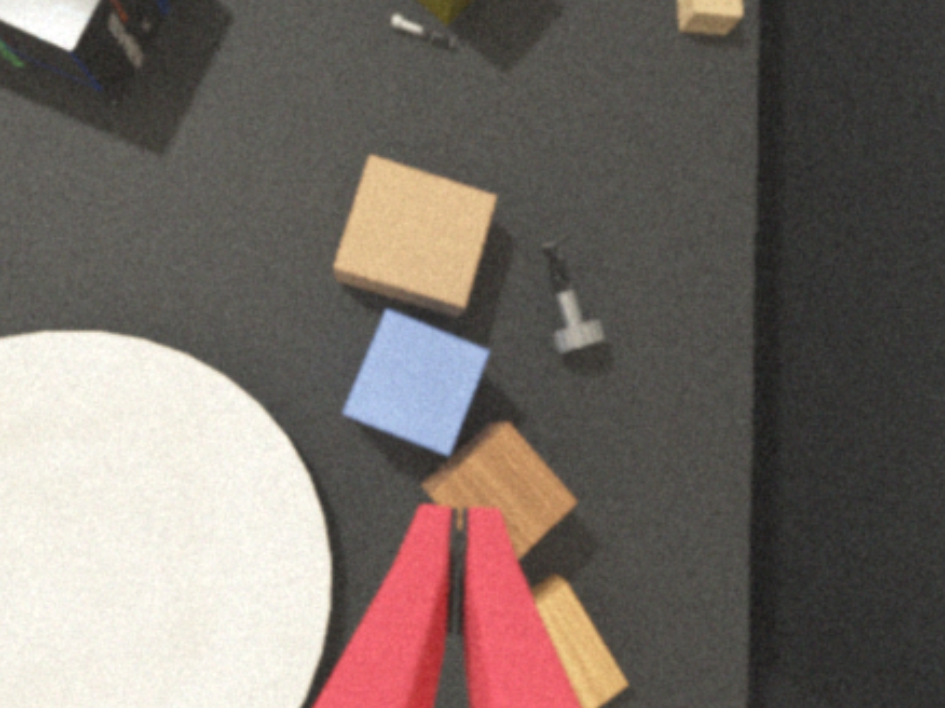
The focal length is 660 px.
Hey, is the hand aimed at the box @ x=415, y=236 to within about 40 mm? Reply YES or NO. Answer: NO
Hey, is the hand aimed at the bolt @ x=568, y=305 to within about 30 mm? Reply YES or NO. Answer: NO
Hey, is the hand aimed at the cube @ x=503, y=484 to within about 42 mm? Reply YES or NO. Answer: NO
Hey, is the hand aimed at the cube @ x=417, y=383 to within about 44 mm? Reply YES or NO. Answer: YES
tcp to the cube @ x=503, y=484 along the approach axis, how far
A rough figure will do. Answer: 198 mm
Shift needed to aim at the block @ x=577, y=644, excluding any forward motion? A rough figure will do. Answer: right: 59 mm, down: 156 mm
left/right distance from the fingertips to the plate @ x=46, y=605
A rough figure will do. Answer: left: 215 mm
